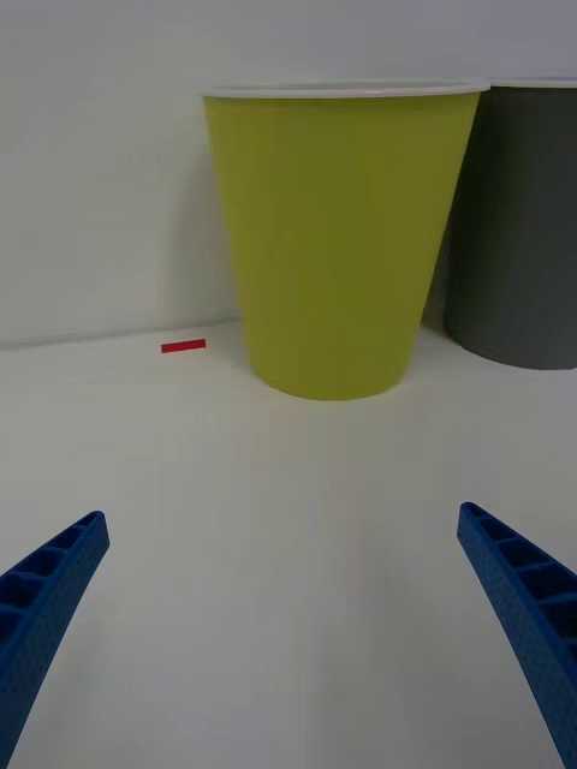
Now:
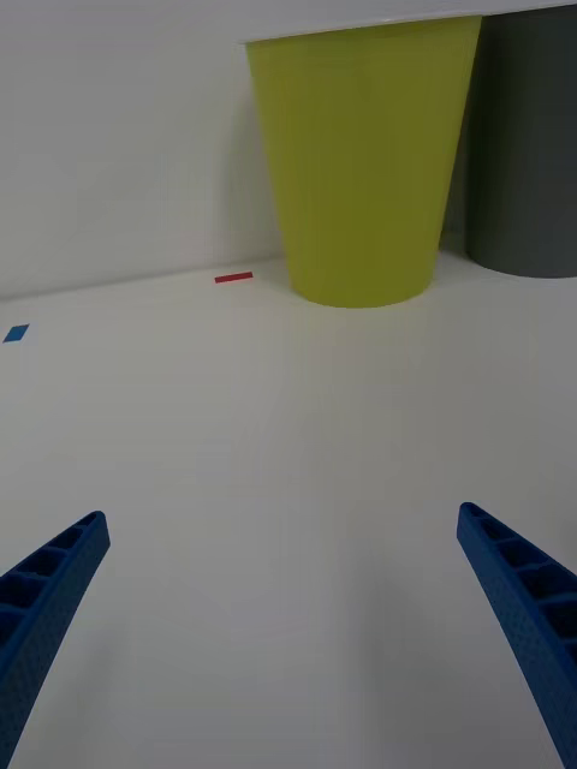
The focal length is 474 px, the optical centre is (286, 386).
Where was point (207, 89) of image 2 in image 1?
[160, 136]
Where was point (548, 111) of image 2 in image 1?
[547, 196]
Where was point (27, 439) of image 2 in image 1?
out of view
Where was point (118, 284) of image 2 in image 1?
[48, 347]
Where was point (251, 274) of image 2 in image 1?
[205, 343]
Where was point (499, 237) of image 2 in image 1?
[484, 320]
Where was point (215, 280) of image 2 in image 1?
[161, 348]
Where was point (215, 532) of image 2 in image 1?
out of view
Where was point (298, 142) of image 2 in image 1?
[264, 216]
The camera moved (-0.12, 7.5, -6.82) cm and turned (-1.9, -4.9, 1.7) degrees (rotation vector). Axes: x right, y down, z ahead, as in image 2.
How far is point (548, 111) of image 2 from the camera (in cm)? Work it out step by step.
Match in image 1: (547, 196)
Lens distortion: small
Corrected for the turn = (547, 196) rotated by (1.9, 4.9, -1.7) degrees = (600, 158)
Parallax in x = 600 − 548 = 52 px
Pixels from centre = 600 − 286 = 314 px
Depth = (focal length × move right − pixels from centre × move ahead) ÷ parallax = (474 × (-0.12) − 314 × (-6.82)) ÷ 52 = (-56.88 − (-2141.48)) ÷ 52 = 2084.6 ÷ 52 = 40.1 cm
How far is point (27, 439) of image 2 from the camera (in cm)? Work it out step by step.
Match in image 1: out of view, so can't triangulate
Depth by eye ≈ 33.8 cm
